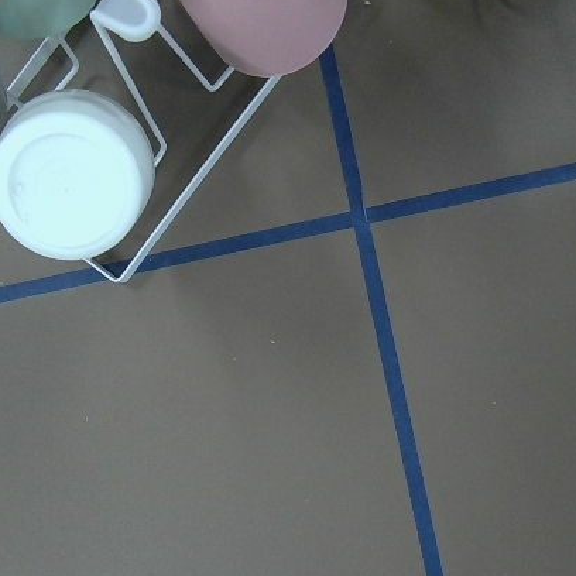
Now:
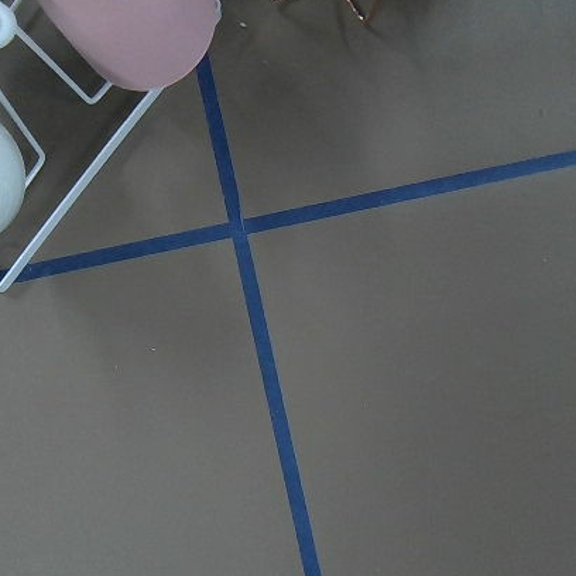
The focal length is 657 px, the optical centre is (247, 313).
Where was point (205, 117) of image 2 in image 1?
[327, 102]
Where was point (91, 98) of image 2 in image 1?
[212, 85]
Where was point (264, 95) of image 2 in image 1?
[390, 76]
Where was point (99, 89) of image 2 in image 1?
[220, 76]
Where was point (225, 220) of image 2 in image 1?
[347, 209]
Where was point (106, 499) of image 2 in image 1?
[224, 489]
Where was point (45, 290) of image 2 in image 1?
[166, 280]
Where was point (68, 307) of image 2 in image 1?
[187, 297]
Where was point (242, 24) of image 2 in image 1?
[366, 2]
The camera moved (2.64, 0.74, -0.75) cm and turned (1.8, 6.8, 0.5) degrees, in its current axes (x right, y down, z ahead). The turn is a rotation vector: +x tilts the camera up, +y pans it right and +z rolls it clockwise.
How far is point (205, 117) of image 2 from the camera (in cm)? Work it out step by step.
Match in image 1: (327, 102)
Lens distortion: small
Corrected for the turn = (327, 102) rotated by (-1.8, -6.8, -0.5) degrees = (247, 126)
Parallax in x = 247 - 205 = 42 px
Pixels from centre = 247 - 247 = 0 px
Depth = (focal length * move right - pixels from centre * move ahead) / parallax = (657 * 2.64 - 0 * (-0.75)) / 42 = (1734.48 - 0) / 42 = 1734.48 / 42 = 41.3 cm
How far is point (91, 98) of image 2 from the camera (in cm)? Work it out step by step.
Match in image 1: (212, 85)
Lens distortion: small
Corrected for the turn = (212, 85) rotated by (-1.8, -6.8, -0.5) degrees = (132, 106)
Parallax in x = 132 - 91 = 41 px
Pixels from centre = 132 - 247 = -115 px
Depth = (focal length * move right - pixels from centre * move ahead) / parallax = (657 * 2.64 - (-115) * (-0.75)) / 41 = (1734.48 - 86.25) / 41 = 1648.23 / 41 = 40.2 cm
